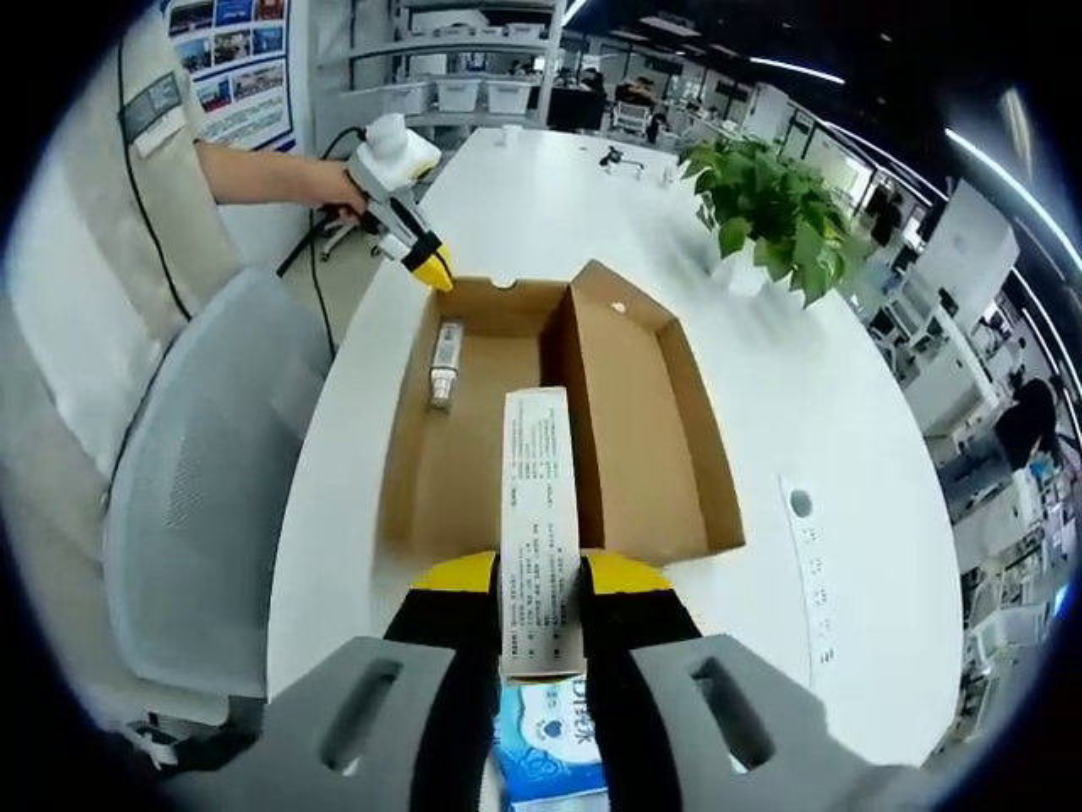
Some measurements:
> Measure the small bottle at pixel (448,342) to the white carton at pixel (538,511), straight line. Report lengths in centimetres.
31.6 centimeters
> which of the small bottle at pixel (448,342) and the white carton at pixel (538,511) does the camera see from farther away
The small bottle
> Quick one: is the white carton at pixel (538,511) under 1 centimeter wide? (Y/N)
N
